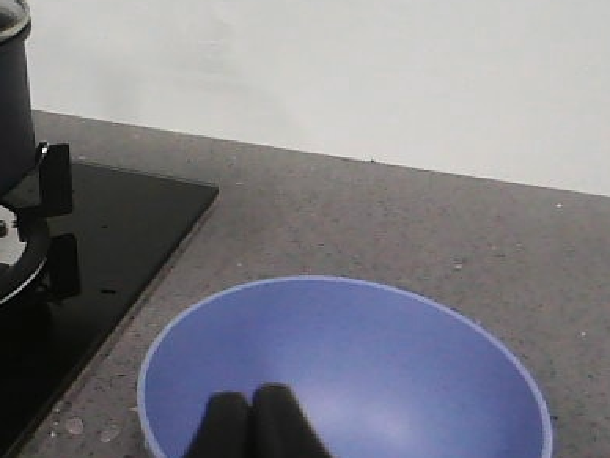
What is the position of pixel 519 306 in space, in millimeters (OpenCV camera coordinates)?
(129, 47, 476)

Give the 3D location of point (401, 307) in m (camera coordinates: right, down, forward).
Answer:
(0.043, 0.035, 0.344)

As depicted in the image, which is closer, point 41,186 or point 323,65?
point 41,186

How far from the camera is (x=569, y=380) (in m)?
0.417

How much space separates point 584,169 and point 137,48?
384 mm

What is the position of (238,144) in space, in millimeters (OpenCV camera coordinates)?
(-58, -73, 661)

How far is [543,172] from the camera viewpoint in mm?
646

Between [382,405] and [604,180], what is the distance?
372 millimetres

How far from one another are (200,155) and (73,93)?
150 millimetres

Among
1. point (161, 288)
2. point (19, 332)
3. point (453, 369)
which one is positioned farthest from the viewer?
point (161, 288)

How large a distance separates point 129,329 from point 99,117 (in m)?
0.329

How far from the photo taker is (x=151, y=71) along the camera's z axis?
0.667m

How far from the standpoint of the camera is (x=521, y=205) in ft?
1.949

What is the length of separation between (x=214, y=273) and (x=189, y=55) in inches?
9.73

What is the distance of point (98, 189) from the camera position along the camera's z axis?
561mm

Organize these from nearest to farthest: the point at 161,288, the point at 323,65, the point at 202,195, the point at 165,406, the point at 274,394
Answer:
the point at 274,394
the point at 165,406
the point at 161,288
the point at 202,195
the point at 323,65

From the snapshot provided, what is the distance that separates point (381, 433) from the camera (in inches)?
13.70

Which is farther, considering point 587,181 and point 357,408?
point 587,181

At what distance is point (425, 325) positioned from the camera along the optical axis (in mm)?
340

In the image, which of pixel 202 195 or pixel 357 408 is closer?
pixel 357 408

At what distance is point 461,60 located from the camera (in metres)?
0.616

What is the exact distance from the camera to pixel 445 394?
1.088 feet

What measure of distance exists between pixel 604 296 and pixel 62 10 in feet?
1.595
